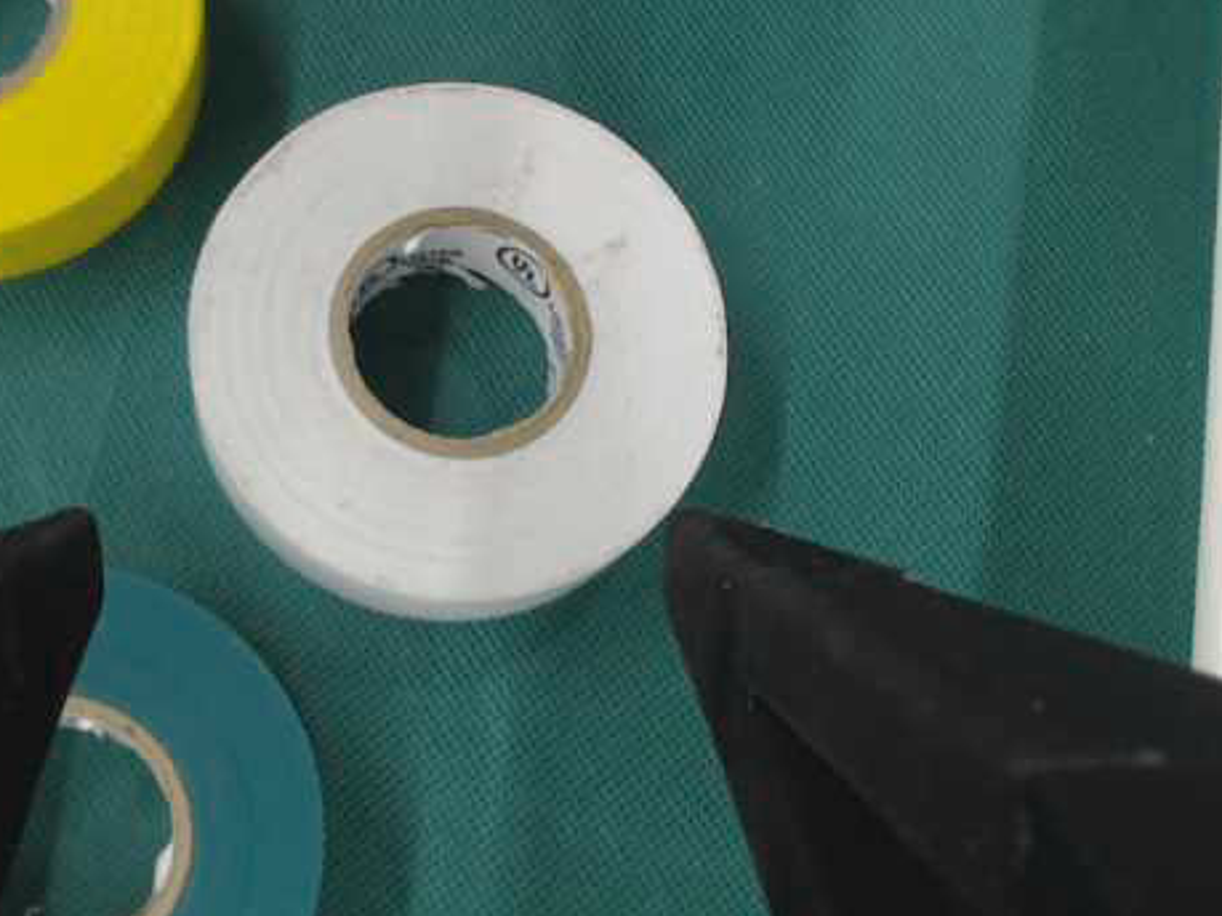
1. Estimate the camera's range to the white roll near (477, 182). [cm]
24.5 centimetres.
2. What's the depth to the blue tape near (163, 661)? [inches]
8.9 inches.
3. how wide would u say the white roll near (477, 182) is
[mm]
74 millimetres.
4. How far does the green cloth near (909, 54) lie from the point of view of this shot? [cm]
27.5 centimetres.
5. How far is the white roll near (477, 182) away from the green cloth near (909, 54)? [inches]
3.2 inches.
